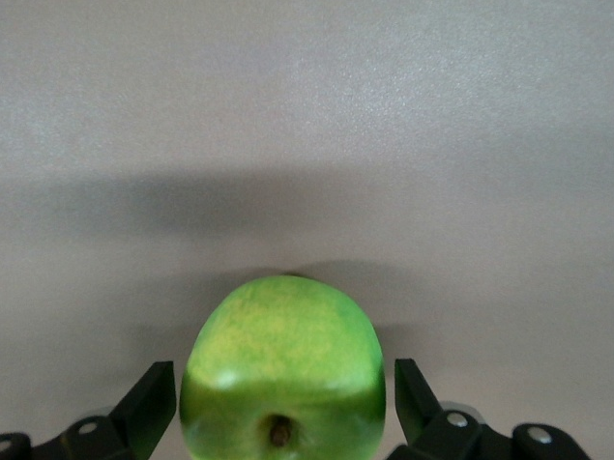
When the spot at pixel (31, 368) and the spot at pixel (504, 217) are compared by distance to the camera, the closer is the spot at pixel (504, 217).
